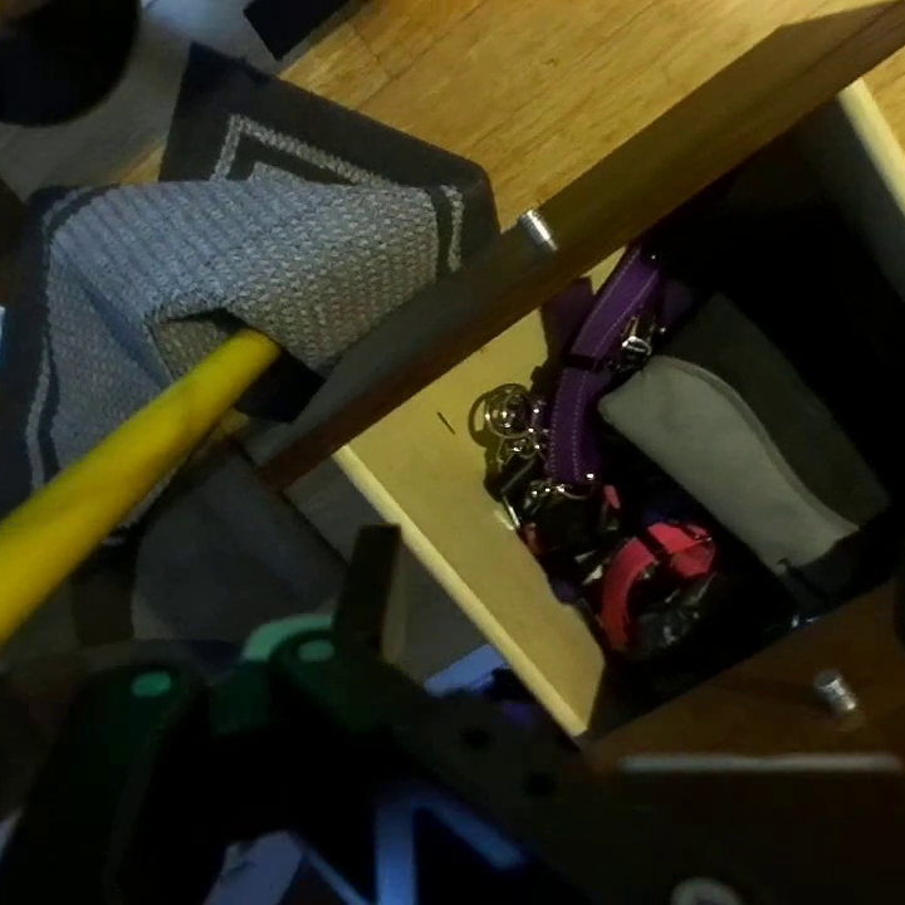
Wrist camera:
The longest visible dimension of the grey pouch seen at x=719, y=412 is 18 cm.
